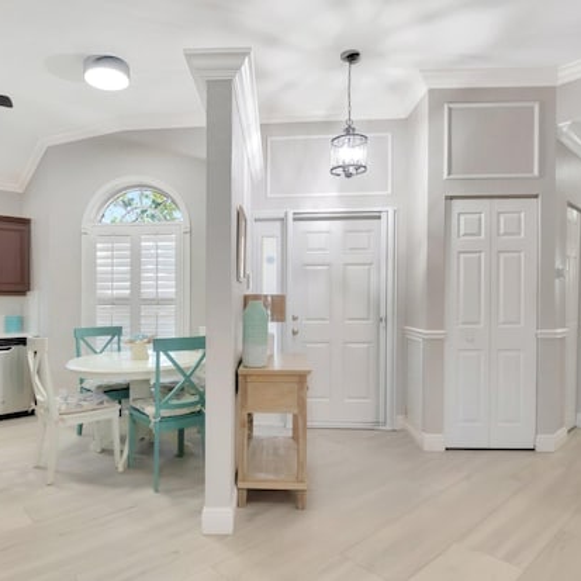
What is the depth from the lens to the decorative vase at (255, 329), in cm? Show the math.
Edges: (256, 299), (255, 367)
Physical size parallel to the image plane ≈ 39.9 cm
Size in pixels = sqrt((256 - 255)^2 + (367 - 299)^2) = 68 px
Focal length ≈ 410 px
Depth = focal length * physical size / size in pixels = 410 * 39.9 / 68 = 240.6 cm
